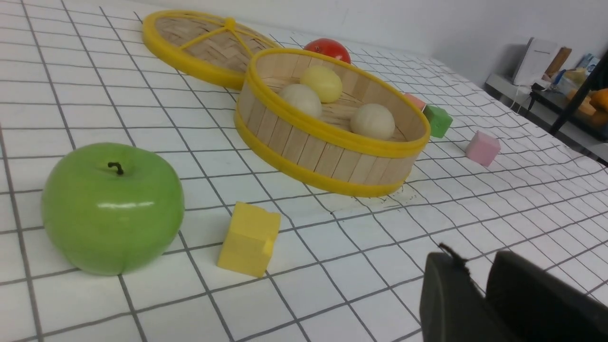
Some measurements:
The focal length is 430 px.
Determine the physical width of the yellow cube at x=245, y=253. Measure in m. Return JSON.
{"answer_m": 0.035}
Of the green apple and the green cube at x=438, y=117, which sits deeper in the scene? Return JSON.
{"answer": "green cube"}
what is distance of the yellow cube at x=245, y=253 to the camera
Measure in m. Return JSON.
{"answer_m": 0.297}
